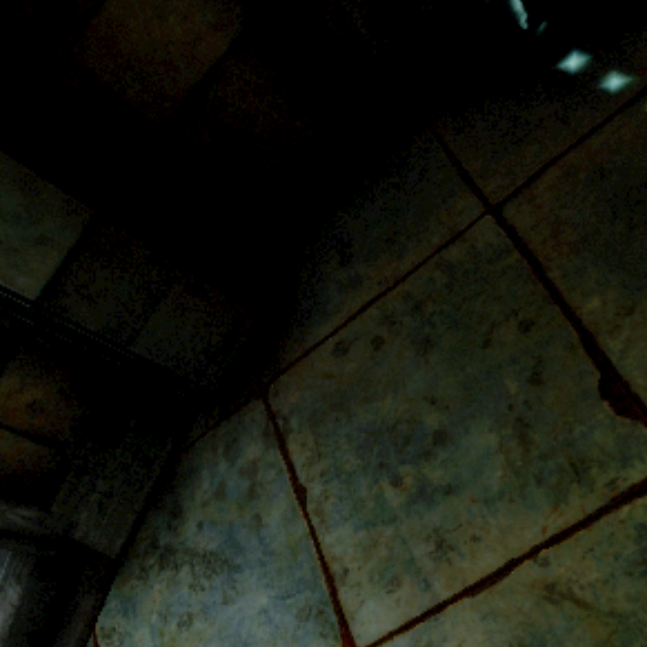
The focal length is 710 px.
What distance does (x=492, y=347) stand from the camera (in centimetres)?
232

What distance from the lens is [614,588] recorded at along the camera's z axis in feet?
5.88

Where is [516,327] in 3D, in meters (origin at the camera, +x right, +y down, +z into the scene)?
(0.63, 0.02, 2.30)

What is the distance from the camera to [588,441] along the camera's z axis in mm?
2004

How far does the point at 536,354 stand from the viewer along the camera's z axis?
2218 mm

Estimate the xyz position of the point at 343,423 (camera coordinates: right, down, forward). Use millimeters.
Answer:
(76, 371, 2550)

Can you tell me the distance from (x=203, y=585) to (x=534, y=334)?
1516 mm

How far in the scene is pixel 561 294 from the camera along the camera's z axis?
226 cm

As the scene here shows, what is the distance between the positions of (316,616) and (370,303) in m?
1.15

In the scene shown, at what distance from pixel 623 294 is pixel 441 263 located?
26.5 inches

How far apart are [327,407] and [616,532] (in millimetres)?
1117

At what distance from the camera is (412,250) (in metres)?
2.71

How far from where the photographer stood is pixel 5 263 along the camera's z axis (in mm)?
2174

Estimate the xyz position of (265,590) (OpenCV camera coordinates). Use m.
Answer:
(-0.20, 0.95, 2.44)

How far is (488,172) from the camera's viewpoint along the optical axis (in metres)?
2.65

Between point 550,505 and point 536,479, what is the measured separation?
9 cm

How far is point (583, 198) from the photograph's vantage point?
237cm

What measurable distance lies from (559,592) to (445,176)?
5.18 feet
